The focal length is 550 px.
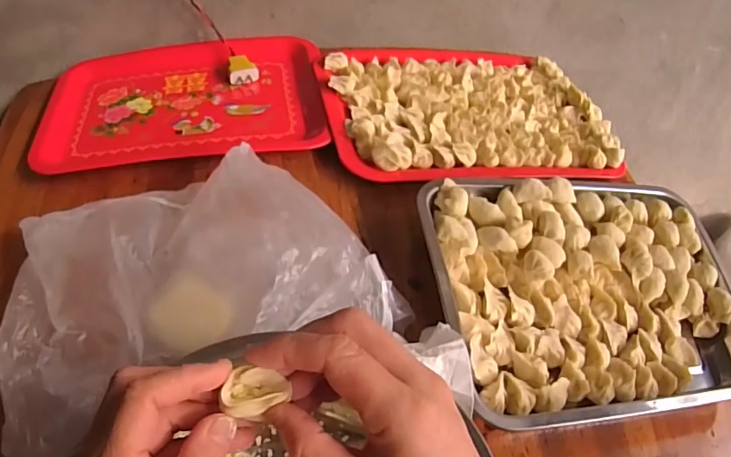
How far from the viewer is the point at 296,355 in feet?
0.744

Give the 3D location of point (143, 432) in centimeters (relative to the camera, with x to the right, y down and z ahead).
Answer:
(-9.0, 8.3, 20.1)

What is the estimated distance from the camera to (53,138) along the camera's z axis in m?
0.594

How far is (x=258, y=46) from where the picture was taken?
2.511 feet

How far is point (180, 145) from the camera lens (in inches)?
24.42

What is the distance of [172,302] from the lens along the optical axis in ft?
1.473

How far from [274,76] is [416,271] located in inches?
14.26

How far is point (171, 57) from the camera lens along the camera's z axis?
745 millimetres

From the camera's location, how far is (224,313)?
446 mm

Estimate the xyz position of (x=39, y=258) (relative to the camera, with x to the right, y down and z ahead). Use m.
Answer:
(-0.296, 0.018, 0.438)

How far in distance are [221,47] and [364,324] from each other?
0.633 m

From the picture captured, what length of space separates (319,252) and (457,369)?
5.90 inches

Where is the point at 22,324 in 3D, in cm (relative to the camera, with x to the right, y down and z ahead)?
(-30.4, 7.7, 41.4)

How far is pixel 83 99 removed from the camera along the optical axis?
677 millimetres

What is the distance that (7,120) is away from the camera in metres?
0.664
